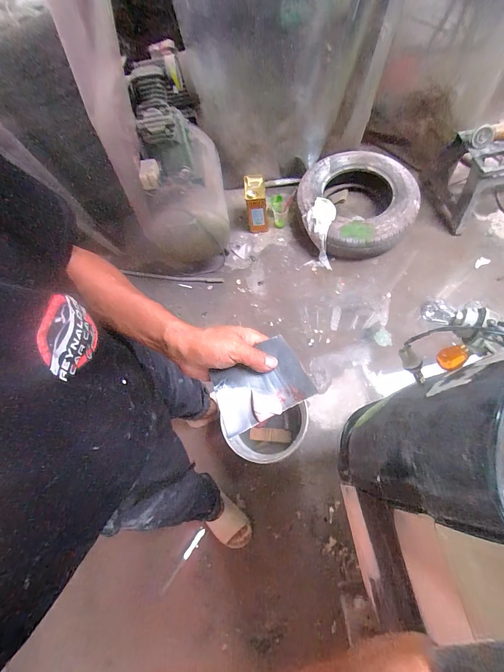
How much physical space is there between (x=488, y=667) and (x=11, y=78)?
1640 millimetres

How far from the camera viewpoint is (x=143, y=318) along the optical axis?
37.7 cm

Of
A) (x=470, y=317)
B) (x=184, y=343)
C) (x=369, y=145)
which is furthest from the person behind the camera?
(x=369, y=145)

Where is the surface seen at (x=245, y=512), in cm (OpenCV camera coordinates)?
(-2.2, 67.8, 118.8)

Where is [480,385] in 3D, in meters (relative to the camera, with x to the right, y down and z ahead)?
(0.182, 0.039, 0.228)

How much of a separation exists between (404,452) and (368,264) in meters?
1.362

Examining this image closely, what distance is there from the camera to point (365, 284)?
1429mm

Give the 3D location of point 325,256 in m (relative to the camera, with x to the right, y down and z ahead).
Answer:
(0.395, -0.429, 1.528)

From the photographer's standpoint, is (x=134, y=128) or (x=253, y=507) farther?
(x=253, y=507)

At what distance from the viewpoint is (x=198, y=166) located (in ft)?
4.032

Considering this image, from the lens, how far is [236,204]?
1.854 m

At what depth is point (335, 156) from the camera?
1582mm

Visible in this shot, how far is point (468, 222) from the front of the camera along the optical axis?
150.1cm

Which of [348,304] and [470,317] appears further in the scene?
[348,304]

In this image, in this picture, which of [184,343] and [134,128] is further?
[134,128]

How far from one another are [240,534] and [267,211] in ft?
5.111

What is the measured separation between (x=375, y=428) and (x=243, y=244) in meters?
1.402

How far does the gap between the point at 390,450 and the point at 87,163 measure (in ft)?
4.574

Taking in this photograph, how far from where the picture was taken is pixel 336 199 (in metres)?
1.685

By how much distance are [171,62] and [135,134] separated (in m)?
0.288

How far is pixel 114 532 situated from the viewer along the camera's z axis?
0.522 m

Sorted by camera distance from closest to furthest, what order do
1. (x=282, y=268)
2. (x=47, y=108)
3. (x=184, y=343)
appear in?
(x=184, y=343) → (x=47, y=108) → (x=282, y=268)

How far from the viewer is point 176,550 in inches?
50.02
